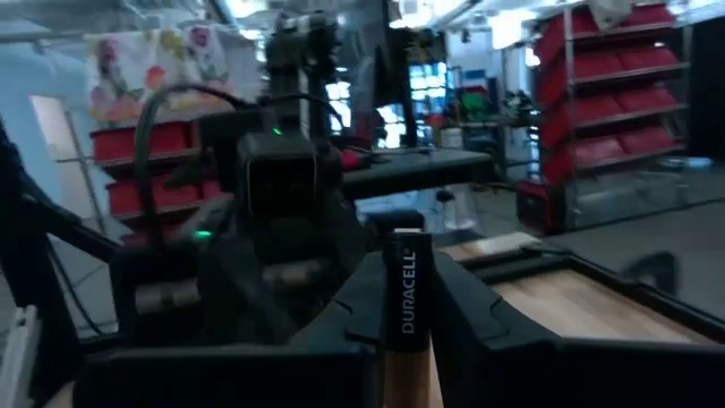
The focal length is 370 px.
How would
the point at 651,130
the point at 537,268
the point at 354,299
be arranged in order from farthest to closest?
the point at 651,130, the point at 537,268, the point at 354,299

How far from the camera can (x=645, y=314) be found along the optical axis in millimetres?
441

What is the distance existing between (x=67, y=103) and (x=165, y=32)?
1.107 m

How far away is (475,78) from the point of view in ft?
14.745

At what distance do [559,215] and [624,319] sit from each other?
112.16 inches

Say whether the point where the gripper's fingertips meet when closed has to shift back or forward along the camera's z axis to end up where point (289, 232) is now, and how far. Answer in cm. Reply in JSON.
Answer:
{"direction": "forward", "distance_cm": 11.9}

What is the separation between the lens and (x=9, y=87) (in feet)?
8.104

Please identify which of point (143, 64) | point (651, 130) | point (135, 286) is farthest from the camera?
point (651, 130)

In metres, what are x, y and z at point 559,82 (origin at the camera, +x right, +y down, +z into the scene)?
(1.513, -0.969, 2.866)

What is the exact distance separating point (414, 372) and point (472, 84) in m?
4.848

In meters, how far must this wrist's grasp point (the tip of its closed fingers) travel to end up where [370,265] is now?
0.016

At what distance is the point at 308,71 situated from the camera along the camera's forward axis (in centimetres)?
41.2

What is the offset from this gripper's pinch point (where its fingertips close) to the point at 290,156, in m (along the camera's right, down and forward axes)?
(-0.056, -0.048, 0.114)

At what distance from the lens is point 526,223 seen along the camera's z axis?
3.181 m

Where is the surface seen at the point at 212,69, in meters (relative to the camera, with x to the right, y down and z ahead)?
(-0.883, -0.783, 2.108)

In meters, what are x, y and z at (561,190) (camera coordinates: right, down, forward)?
(1.587, -0.121, 2.976)

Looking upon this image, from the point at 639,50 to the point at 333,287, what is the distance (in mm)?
3765

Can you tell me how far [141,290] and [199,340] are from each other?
0.042m

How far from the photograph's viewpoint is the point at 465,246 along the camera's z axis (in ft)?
2.296

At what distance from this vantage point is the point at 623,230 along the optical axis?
282.3 centimetres

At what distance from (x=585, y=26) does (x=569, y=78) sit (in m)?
0.373

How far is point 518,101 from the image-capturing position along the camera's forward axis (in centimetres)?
443.9

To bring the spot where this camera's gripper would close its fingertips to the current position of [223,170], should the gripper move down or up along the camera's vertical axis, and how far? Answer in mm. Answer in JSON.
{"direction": "up", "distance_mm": 45}

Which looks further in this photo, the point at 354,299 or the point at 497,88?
the point at 497,88

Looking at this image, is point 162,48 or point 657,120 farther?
point 657,120

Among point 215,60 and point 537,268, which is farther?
point 215,60

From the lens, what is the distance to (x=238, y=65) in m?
2.204
